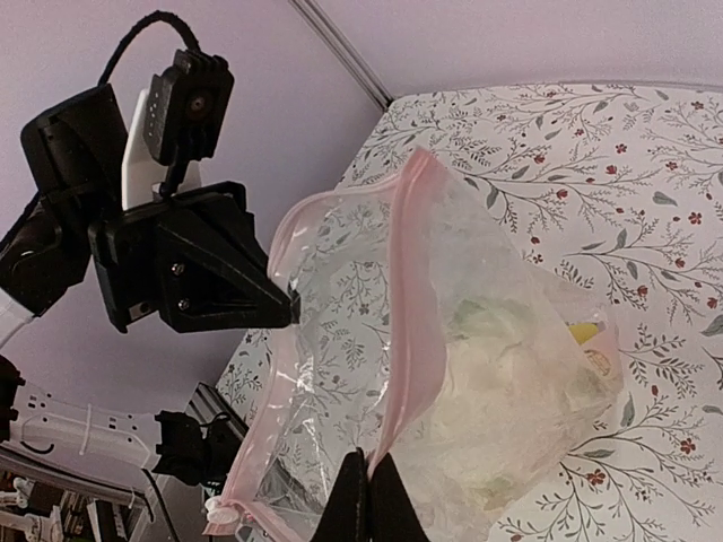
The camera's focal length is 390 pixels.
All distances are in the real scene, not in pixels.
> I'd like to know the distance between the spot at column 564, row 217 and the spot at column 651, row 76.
0.296m
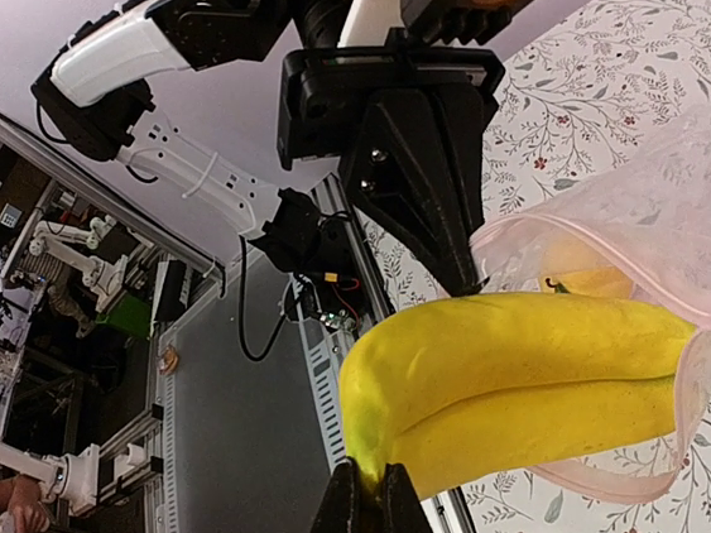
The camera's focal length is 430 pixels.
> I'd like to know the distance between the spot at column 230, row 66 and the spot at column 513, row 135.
0.427m
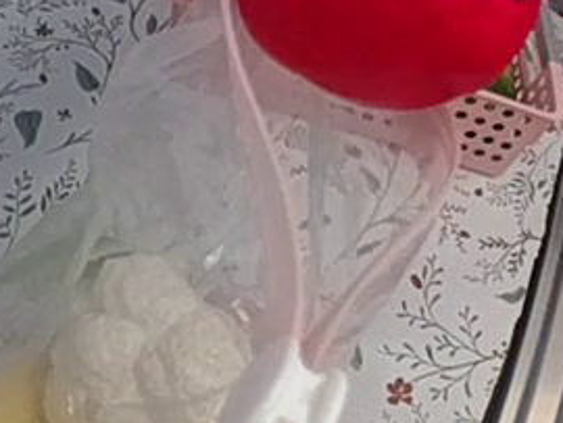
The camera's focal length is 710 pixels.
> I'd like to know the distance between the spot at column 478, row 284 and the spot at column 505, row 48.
0.352m
